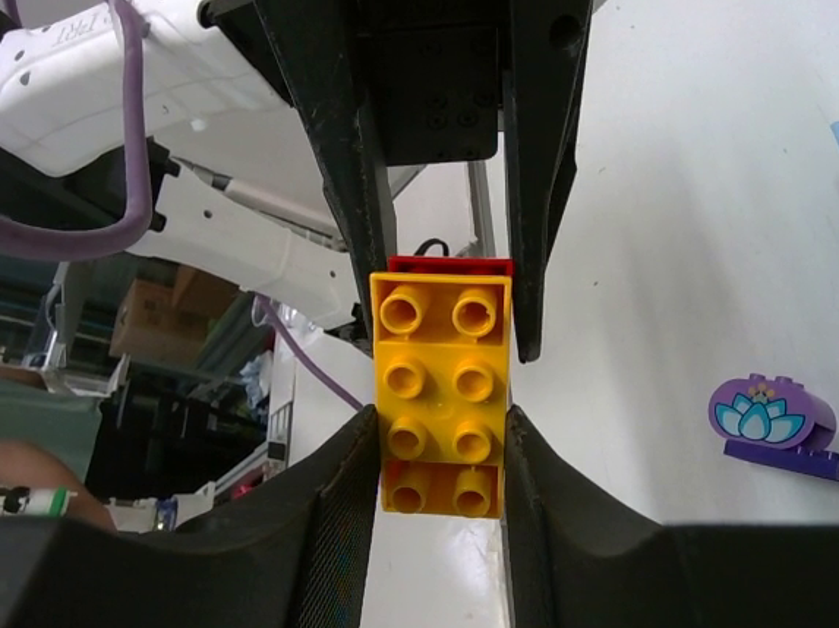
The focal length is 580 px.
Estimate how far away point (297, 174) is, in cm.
85.6
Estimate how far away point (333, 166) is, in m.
0.143
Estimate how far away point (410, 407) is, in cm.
13.5
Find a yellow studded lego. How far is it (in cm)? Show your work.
Position in the image: (441, 325)
Opposite edges: (377, 395), (507, 395)
Apparent size = 507 − 377 = 130 px
Real size ≈ 3.0 cm
Distance = focal length × real size / apparent size = 580 × 3.0 / 130 = 13.4 cm
